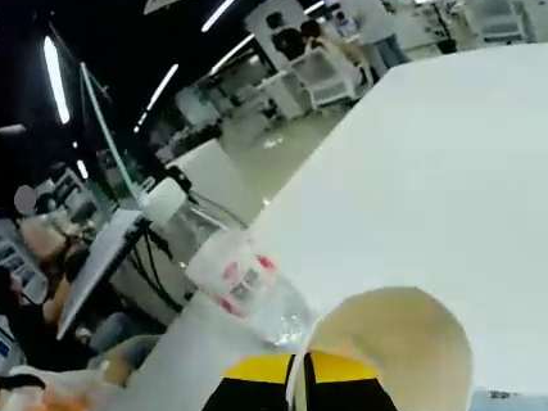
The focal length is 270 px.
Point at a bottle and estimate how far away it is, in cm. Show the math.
Pixel: (220, 258)
Edges: (202, 290), (252, 240)
Span in the image = sqrt((252 - 202)**2 + (290 - 240)**2) = 71 px
Physical span ~ 5.4 cm
Depth = focal length * physical span / span in the image = 270 * 5.4 / 71 = 20.5 cm
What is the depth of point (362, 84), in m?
2.215
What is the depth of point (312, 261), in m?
0.314
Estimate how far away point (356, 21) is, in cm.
213.9
